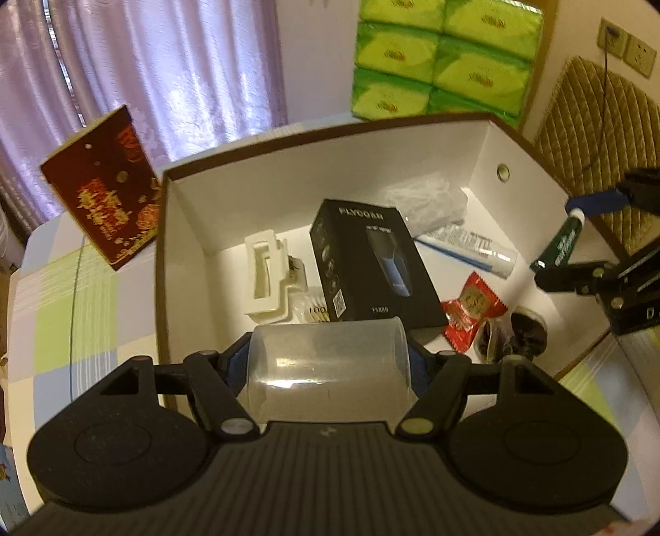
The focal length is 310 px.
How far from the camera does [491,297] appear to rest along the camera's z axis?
261mm

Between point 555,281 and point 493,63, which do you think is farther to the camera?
point 493,63

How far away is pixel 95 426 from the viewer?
48mm

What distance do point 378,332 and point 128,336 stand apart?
0.867 ft

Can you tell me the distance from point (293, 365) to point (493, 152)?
0.32 m

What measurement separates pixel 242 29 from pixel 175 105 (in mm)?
416

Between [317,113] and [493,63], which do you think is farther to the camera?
[317,113]

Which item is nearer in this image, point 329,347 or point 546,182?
point 329,347

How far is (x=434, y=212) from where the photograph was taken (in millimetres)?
311

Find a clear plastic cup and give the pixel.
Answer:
[330,363]

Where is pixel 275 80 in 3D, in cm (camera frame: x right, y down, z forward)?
(-21.7, -76.5, 110.6)

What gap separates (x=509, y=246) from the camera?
0.32m

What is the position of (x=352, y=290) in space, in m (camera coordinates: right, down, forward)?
(0.017, 0.018, 0.214)

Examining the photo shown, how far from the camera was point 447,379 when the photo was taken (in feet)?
0.27

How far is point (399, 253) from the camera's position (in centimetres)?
25.3

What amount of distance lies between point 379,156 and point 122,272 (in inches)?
12.49

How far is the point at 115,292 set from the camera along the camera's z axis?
292 millimetres

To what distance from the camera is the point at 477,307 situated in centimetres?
24.8
